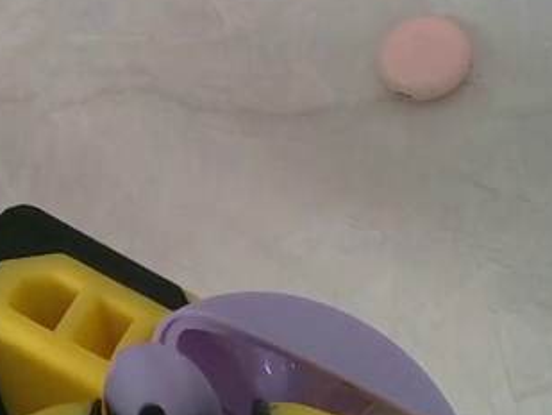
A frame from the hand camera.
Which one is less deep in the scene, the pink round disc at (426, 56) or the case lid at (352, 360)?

The closer one is the case lid.

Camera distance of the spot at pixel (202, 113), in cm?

Around 45.2cm.

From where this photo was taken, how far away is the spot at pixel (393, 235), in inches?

15.4in from the camera.

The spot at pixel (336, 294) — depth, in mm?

Roughly 388mm.

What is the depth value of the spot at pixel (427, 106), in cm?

I'd say 41.4cm.

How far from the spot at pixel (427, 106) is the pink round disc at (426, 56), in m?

They're about 0.028m apart.

